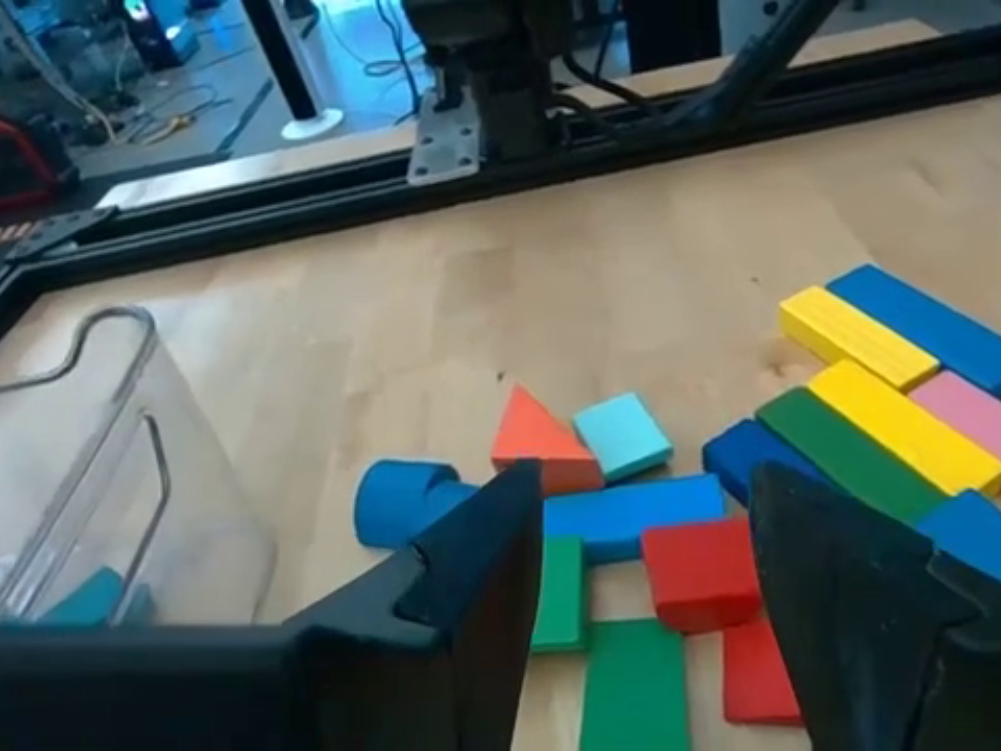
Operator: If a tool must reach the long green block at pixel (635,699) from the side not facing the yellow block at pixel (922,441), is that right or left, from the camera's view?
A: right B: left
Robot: B
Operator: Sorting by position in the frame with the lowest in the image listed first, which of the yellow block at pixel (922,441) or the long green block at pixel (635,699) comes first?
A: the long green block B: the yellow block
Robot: A
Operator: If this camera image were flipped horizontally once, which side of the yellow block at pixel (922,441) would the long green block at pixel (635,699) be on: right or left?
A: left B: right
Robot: B
